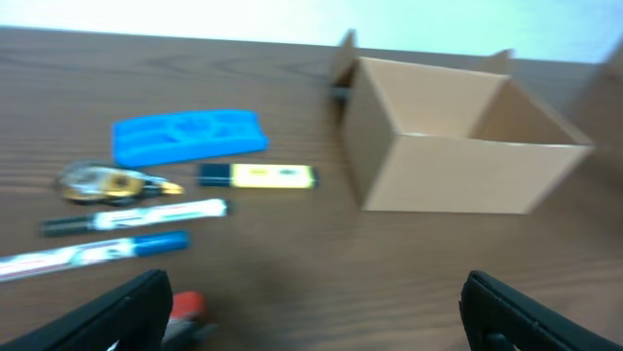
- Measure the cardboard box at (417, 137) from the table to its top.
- 9.9 cm
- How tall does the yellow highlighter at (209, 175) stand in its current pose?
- 1.6 cm
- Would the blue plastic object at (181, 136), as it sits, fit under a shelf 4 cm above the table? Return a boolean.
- True
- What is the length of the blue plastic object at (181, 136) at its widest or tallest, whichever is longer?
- 14.3 cm
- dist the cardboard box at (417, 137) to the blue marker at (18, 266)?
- 29.8 cm
